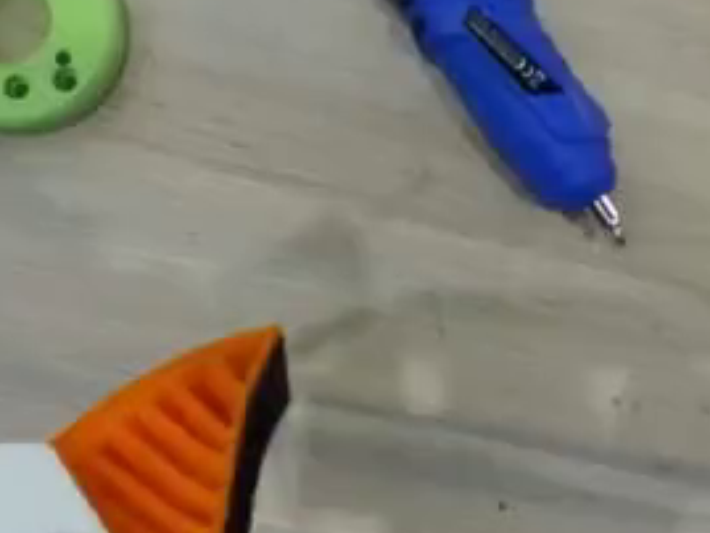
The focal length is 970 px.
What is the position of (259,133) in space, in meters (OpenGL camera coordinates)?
(-0.040, 0.058, -0.437)

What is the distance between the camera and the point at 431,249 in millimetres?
436

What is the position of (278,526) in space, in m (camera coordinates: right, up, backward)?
(-0.032, -0.114, -0.428)

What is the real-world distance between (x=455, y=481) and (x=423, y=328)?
7.1 cm

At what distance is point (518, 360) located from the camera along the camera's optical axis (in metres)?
0.43

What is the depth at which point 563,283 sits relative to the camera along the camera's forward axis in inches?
17.18

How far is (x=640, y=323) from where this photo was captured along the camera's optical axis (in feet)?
1.43

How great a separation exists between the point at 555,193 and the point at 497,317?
0.07 metres

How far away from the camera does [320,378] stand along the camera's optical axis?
0.43 meters

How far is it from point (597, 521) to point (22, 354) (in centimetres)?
26.2

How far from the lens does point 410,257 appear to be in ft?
1.43

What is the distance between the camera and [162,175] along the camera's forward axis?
0.43m

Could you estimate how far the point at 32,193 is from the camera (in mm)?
433

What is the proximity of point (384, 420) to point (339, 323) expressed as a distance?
0.05 m

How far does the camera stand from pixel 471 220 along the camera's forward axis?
43.7 cm

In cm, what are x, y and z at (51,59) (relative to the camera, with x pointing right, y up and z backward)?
(-12.1, 8.4, -41.6)

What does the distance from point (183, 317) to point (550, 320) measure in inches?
6.39

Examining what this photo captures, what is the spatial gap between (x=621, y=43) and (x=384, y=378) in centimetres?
19.1
